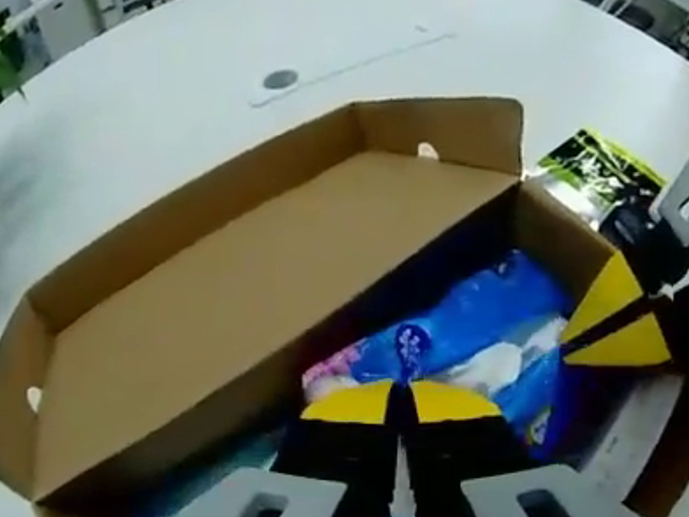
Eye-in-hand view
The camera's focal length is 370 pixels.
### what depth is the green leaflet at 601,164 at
0.271 m.

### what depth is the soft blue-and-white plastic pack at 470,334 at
0.132 m.

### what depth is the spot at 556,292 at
0.157 m.

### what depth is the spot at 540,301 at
0.150 m.

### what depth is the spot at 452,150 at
0.200 m.

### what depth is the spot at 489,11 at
0.465 m.

